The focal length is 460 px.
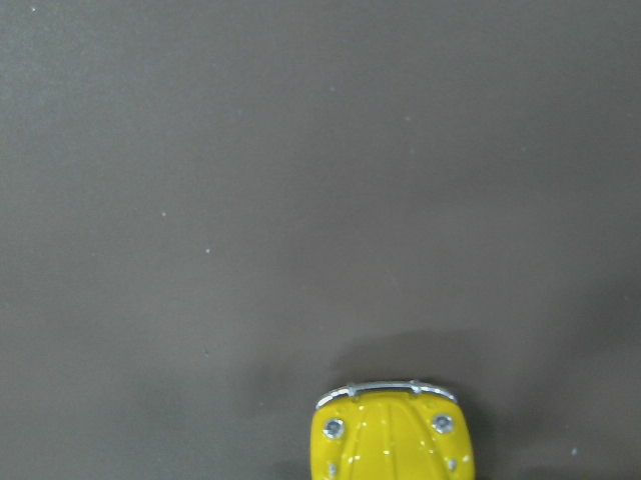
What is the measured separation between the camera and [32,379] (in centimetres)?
16.2

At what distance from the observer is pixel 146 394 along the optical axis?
160 millimetres

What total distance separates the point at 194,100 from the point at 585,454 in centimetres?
17.1

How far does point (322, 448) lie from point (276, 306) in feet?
0.15

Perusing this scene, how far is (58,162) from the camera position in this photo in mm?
147

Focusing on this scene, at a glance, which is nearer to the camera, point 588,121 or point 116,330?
point 588,121

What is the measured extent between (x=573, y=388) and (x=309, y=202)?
0.344 feet

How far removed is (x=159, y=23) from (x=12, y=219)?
0.08 m

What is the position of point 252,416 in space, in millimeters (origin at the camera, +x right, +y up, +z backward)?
(-23, -60, -160)

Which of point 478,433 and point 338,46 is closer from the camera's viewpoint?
point 338,46

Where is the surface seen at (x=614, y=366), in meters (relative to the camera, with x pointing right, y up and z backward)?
(0.094, -0.040, -0.149)

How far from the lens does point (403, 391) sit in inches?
5.85

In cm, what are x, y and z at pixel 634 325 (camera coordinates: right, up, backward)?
(9.9, -2.6, -14.6)

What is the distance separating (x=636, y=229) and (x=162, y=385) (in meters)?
0.16

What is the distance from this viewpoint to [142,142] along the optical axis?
0.472 ft

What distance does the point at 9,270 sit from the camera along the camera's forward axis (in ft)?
0.51

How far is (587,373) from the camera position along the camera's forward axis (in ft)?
0.49

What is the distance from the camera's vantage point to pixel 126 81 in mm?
141

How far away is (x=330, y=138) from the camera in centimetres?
14.0

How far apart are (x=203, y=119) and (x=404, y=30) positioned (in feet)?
0.21
